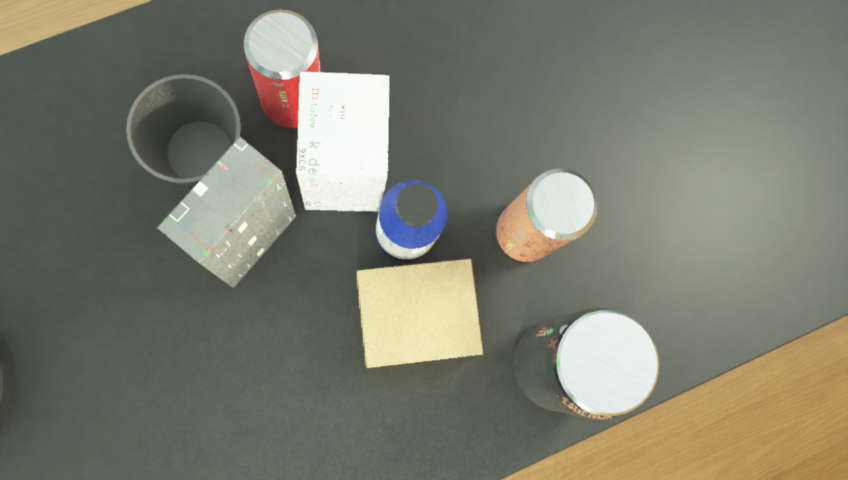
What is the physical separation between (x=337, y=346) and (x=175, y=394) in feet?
0.452

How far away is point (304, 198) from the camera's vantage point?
0.689 m

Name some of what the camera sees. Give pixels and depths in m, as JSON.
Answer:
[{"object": "bottle", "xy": [410, 220], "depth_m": 0.613}]

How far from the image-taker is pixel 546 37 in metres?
0.780

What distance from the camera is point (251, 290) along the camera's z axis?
2.369 feet

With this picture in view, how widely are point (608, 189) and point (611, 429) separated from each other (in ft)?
2.958

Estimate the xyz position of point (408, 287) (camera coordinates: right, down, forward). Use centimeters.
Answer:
(-1.3, 3.9, 70.0)

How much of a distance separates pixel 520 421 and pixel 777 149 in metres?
0.343

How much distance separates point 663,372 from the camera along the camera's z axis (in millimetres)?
744

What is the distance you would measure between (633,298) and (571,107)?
179 millimetres

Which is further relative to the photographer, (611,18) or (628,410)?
(611,18)

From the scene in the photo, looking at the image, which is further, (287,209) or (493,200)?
(493,200)

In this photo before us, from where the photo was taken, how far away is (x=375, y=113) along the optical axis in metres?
0.611

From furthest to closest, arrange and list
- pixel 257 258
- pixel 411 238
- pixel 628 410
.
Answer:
1. pixel 257 258
2. pixel 411 238
3. pixel 628 410

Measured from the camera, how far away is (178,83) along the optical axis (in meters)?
0.671

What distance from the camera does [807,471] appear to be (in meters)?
1.514

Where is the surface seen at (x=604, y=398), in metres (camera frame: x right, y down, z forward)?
(0.124, 0.109, 0.589)

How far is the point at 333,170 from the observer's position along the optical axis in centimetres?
60.2
